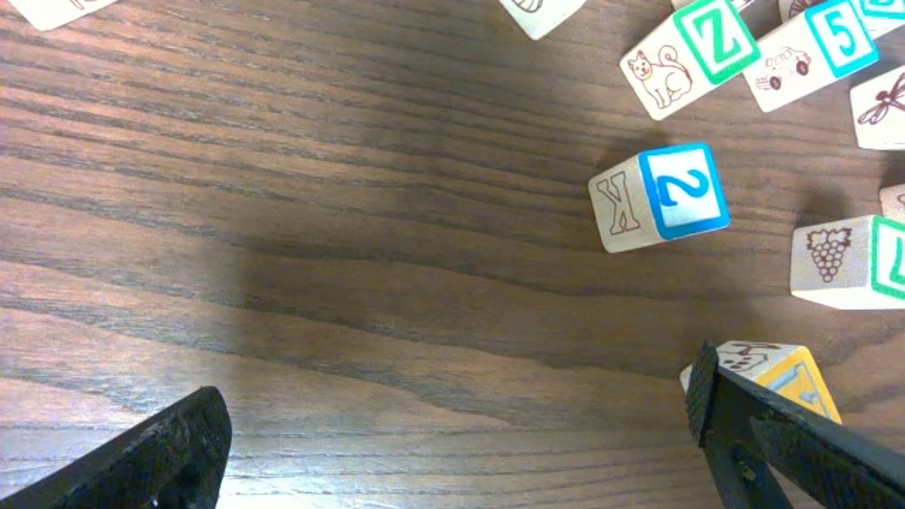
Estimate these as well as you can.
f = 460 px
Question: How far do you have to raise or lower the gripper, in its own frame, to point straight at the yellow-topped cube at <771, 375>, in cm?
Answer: You'd move 2.7cm down.

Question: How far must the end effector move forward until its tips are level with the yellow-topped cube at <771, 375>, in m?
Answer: Approx. 0.048m.

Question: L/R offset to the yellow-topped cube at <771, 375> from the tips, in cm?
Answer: That's 10.6cm to the right.

